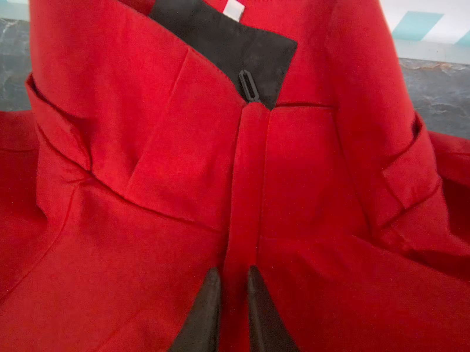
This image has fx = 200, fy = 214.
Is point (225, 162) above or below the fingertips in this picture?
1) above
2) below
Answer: 1) above
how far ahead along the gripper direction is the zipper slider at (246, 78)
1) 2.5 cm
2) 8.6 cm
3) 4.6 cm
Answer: 2) 8.6 cm
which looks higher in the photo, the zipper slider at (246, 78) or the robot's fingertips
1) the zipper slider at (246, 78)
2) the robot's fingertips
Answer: 1) the zipper slider at (246, 78)
